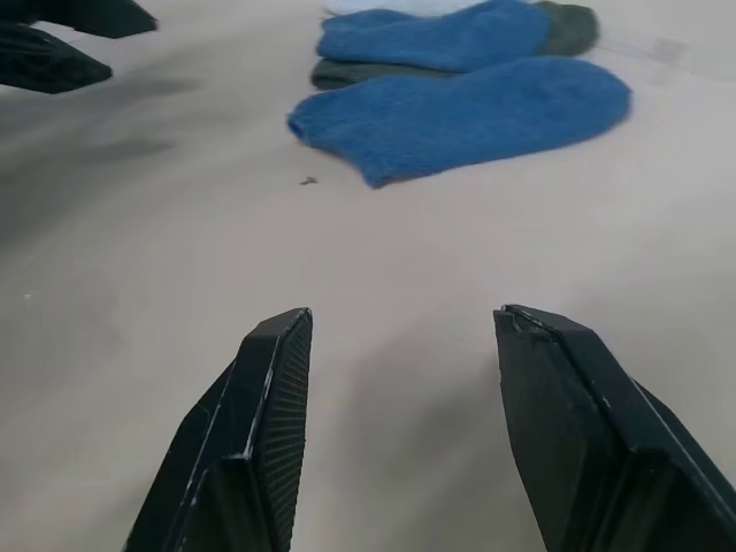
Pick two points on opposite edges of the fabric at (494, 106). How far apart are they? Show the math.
Actual size ≈ 16.3 cm
Edges: (314, 146), (618, 79)
Size in the image = √((618 - 314)² + (146 - 79)²) = 311 px
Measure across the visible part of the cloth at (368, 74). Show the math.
Actual size ≈ 9.6 cm
Edges: (312, 74), (457, 74)
Size in the image = 457 - 312 = 145 px
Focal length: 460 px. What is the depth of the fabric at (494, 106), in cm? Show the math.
Depth = focal length × actual size / size in the image = 460 × 16.3 / 311 = 24.1 cm
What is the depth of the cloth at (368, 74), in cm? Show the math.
Depth = focal length × actual size / size in the image = 460 × 9.6 / 145 = 30.5 cm
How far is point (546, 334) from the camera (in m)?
0.075
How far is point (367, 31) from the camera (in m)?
0.318
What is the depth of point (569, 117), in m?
0.221
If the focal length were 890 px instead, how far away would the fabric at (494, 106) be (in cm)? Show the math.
Depth = focal length × actual size / size in the image = 890 × 16.3 / 311 = 46.6 cm
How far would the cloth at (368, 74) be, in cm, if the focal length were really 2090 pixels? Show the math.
Depth = focal length × actual size / size in the image = 2090 × 9.6 / 145 = 138.4 cm
